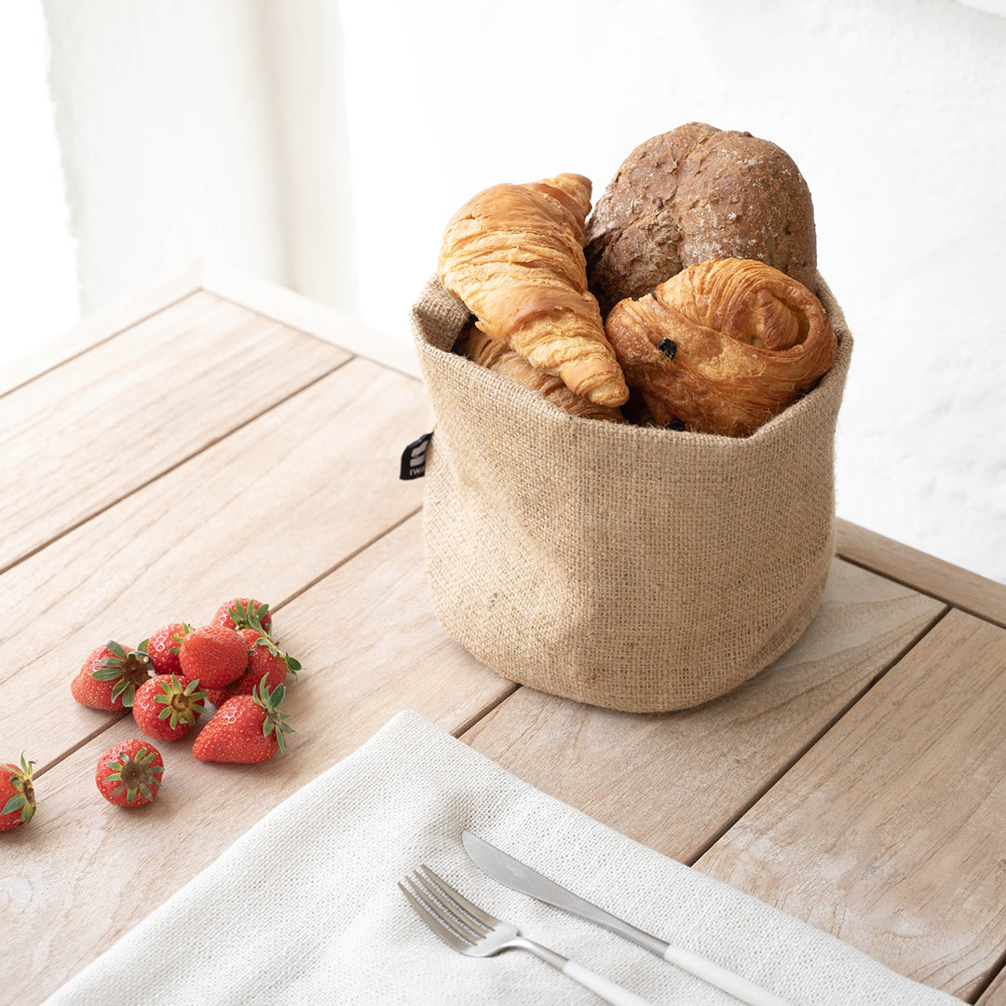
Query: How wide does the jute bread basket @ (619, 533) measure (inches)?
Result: 7.2 inches.
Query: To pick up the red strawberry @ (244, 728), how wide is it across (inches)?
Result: 1.2 inches.
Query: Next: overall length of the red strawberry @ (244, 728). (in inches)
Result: 1.8 inches.
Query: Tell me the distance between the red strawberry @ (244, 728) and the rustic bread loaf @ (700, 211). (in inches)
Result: 12.1 inches.
